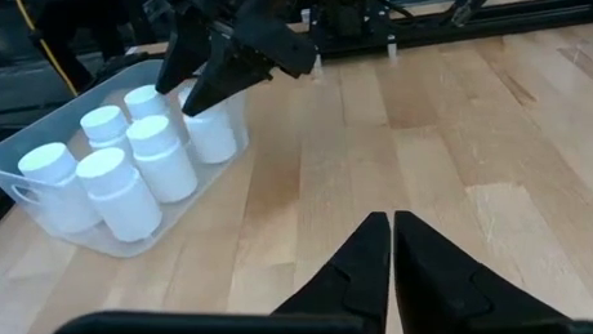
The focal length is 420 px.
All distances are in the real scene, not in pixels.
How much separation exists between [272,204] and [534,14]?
0.47m

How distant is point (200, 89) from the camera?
0.32 m

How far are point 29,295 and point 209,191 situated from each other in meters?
0.15

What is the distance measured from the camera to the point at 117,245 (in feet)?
1.16

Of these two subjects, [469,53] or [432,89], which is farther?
[469,53]

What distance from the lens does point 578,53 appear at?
1.546 feet

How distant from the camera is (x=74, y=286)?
33.2 cm

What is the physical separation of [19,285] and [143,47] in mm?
483

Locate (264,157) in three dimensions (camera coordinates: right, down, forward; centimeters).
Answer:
(-3.0, -0.9, 42.0)

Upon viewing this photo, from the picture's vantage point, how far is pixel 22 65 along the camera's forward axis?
3072mm

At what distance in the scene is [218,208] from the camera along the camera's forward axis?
37.2 cm

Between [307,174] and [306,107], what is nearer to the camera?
[307,174]

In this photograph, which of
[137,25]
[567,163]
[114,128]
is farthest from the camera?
[137,25]

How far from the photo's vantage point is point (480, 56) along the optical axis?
1.676 ft

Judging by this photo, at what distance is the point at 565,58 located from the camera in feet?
1.54

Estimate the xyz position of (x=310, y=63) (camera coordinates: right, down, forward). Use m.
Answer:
(0.012, -0.084, 0.338)

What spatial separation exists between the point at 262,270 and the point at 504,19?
483 millimetres

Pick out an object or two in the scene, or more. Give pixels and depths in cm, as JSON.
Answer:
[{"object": "basket", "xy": [0, 168], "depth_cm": 35.9}]
